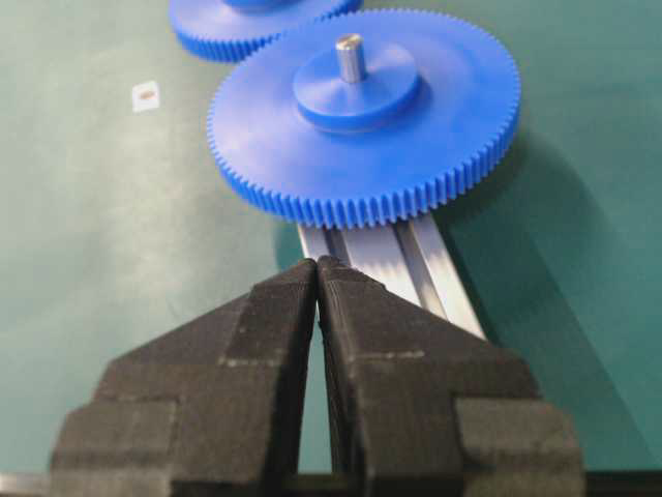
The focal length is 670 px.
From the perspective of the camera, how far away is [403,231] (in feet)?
1.052

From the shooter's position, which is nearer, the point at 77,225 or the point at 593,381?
the point at 593,381

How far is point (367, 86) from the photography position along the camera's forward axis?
1.017ft

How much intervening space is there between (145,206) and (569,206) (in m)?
0.227

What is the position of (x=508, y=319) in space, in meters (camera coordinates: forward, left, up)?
(0.287, -0.078, -0.026)

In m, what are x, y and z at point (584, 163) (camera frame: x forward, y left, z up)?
(0.339, -0.130, 0.048)

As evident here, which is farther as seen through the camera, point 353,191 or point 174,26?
point 174,26

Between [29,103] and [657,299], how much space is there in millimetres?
424

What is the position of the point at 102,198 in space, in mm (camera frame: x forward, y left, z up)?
(393, 131, 35)

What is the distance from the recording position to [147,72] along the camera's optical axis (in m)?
0.476

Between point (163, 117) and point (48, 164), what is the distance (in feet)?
0.257

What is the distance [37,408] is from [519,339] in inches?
8.44

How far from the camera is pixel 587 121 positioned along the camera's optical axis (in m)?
0.359

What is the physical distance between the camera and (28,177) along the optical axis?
1.380ft

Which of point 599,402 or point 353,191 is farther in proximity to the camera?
point 353,191

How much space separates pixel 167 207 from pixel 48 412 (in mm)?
129

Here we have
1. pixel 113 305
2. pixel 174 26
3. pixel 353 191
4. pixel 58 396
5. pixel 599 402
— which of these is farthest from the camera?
pixel 174 26

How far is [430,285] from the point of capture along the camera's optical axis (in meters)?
0.297

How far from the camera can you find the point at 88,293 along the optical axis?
0.344m

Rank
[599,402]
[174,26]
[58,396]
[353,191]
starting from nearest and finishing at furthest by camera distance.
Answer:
[599,402]
[353,191]
[58,396]
[174,26]

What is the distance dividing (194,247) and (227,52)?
11.7 cm

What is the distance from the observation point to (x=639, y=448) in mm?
241

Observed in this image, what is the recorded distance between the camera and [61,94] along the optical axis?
47.8 centimetres
